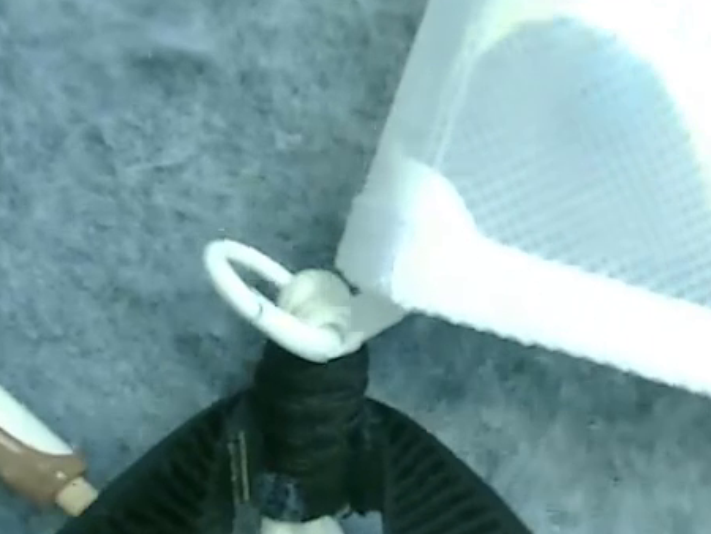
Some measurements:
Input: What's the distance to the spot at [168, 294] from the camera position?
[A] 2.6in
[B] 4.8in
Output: B
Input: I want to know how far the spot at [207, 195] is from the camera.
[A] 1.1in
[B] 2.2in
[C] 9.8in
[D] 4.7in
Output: D
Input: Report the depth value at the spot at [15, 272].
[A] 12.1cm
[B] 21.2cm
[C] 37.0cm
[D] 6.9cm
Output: A
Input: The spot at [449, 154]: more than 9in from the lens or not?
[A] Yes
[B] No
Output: B
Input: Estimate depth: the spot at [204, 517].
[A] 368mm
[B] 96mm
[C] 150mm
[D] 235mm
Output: B
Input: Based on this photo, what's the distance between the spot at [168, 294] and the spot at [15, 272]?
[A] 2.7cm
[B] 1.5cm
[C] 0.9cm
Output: A
